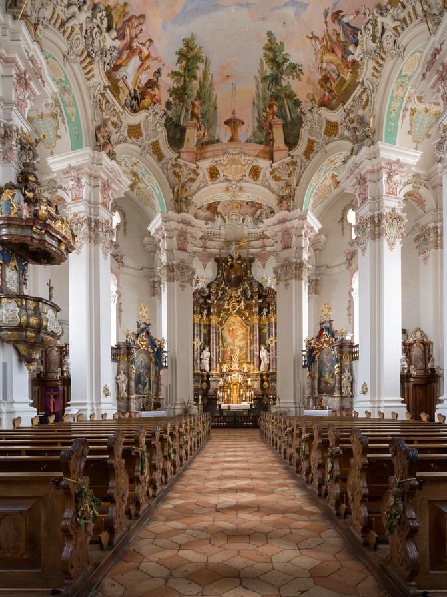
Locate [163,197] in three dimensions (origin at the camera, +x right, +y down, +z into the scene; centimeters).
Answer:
(-209, -352, 1964)

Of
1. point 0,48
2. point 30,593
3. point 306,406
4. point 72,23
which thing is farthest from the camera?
point 306,406

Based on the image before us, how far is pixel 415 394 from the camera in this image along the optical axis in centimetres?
1715

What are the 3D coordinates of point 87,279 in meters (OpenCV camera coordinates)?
(-3.19, -0.45, 13.32)

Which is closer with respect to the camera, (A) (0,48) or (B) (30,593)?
(B) (30,593)

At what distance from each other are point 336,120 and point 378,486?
13.8 m

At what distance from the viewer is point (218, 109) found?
19.5 metres

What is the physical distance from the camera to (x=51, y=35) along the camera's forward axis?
37.6 ft

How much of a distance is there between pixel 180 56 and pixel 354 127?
6.16 metres

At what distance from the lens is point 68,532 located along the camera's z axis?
3411 millimetres

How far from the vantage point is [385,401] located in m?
12.9

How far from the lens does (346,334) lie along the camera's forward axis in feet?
61.1

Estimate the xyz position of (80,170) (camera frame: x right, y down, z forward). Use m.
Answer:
(-3.36, -3.02, 13.32)

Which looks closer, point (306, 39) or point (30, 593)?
point (30, 593)

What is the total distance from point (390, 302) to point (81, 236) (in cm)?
745

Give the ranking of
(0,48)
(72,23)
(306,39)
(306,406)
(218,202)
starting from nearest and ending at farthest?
(0,48)
(72,23)
(306,39)
(306,406)
(218,202)

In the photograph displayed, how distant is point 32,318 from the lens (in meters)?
8.31

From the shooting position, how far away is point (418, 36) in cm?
1152

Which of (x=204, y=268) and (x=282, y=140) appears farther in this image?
(x=204, y=268)

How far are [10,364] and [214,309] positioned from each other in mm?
18612

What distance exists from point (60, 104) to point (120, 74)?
2.91m

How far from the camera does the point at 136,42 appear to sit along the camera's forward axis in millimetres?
15004

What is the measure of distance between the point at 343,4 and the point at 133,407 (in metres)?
13.0
